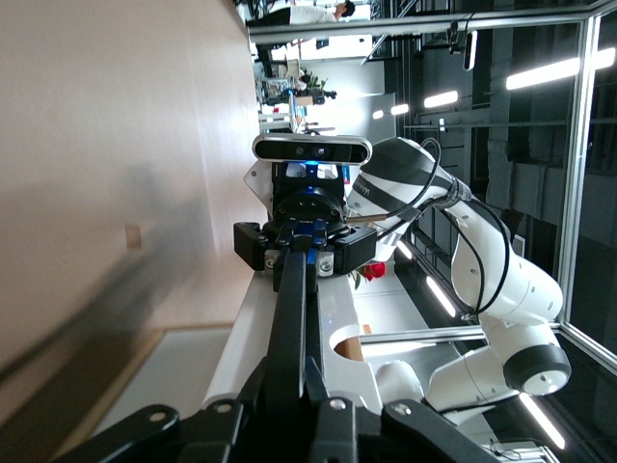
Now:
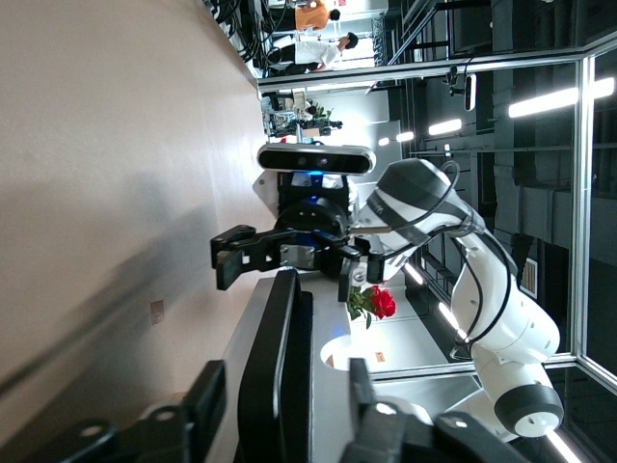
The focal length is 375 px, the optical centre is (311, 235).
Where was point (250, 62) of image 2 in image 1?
[240, 6]
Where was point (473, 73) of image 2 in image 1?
[474, 30]
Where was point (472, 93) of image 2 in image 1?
[472, 51]
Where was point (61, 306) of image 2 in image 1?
[15, 198]
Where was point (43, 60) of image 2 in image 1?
out of view
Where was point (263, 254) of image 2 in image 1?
moved
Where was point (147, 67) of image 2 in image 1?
out of view
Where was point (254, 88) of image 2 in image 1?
[245, 39]
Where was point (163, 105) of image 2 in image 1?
[141, 19]
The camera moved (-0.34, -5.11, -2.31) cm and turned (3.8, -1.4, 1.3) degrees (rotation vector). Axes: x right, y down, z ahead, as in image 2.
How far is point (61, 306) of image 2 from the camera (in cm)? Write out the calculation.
Match in image 1: (15, 198)
Lens distortion: small
Without the rotation = (15, 198) rotated by (-3.8, 1.4, -1.3) degrees = (30, 230)
Disparity in y = 230 - 306 = -76 px
Pixels from centre = 230 - 235 = -5 px
Depth = (focal length * move down - pixels from centre * move ahead) / disparity = (375 * (-5.11) - (-5) * (-2.31)) / (-76) = (-1916.25 - 11.55) / (-76) = -1927.8 / (-76) = 25.4 cm
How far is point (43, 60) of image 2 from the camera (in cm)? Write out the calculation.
Match in image 1: out of view, so can't triangulate
Depth ≈ 25.7 cm
